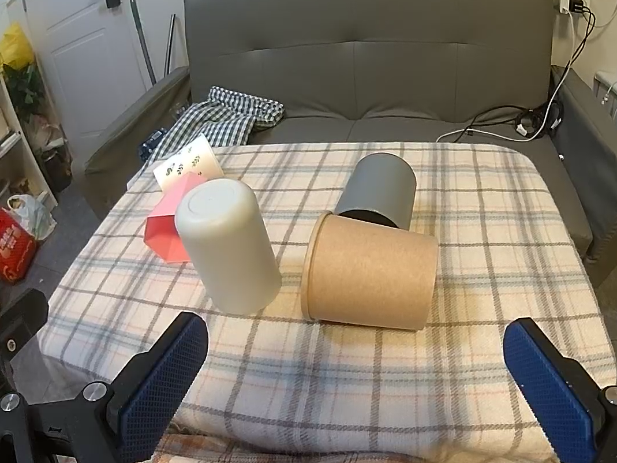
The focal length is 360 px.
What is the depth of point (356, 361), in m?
0.255
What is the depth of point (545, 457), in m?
0.193
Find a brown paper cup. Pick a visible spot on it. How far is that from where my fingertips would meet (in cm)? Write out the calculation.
Where the fingertips would meet: at (360, 312), depth ≈ 12.9 cm
Brown paper cup: at (365, 273), depth ≈ 23.4 cm
Ahead = object depth - fingertip depth = 23.4 - 12.9 = 10.5 cm
Right of the fingertips ≈ 0.4 cm
Down from the fingertips ≈ 0.3 cm
Total distance = sqrt(ahead^2 + right^2 + down^2) = sqrt(10.5^2 + 0.4^2 + 0.3^2) = 10.5 cm
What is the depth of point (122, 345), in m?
0.263
